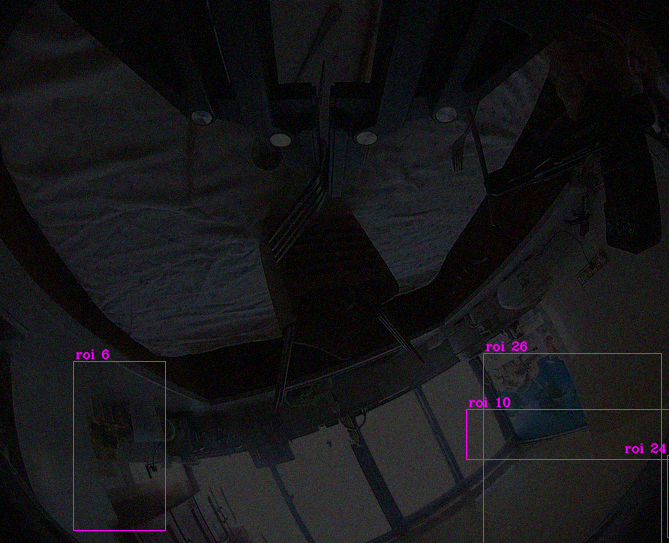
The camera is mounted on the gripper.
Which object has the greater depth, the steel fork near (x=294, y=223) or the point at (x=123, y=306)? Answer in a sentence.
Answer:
The point at (x=123, y=306) is more distant.
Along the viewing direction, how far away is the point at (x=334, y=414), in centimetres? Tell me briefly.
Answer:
Somewhere near 152.0 cm.
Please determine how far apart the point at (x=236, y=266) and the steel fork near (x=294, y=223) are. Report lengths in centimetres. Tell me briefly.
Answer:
About 29.3 cm apart.
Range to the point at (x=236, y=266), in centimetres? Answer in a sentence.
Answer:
It's 37.5 cm away.
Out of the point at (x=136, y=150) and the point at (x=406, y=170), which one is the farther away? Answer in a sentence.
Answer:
The point at (x=406, y=170) lies farther out.
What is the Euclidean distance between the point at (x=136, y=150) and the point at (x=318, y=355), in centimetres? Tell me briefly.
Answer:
Close to 124.6 cm.
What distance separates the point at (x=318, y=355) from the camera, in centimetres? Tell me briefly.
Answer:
Roughly 125.7 cm from the viewpoint.
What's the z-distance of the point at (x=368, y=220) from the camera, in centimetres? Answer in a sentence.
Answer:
It's 41.0 cm away.
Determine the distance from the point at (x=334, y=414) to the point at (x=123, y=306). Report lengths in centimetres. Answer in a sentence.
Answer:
I get 160.2 cm.
